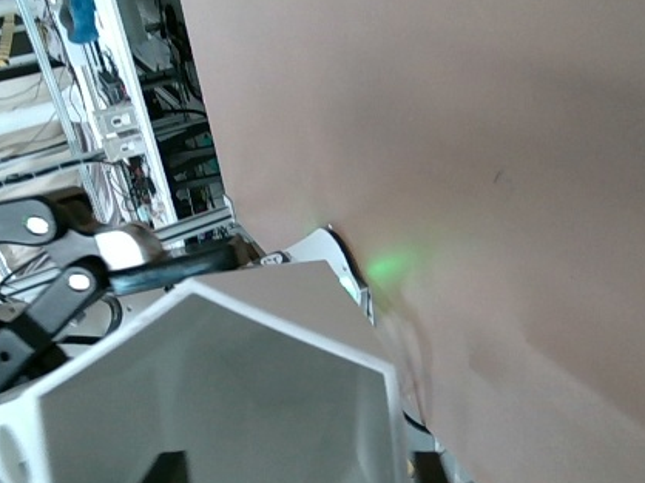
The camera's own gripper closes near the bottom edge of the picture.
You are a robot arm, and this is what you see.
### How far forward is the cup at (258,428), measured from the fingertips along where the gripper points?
22 mm

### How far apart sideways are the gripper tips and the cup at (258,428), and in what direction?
left: 13 mm

